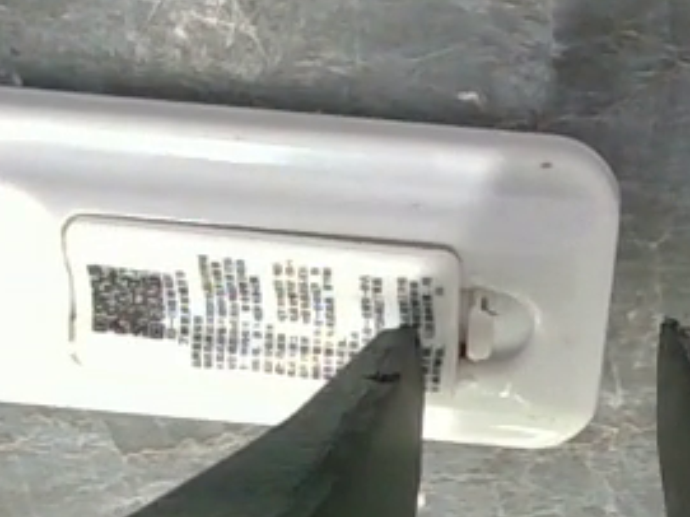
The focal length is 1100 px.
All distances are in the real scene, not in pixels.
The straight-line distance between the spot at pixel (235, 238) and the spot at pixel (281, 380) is 0.023 meters.
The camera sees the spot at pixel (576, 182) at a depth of 0.156 meters.
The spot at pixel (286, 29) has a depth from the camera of 0.169 meters.
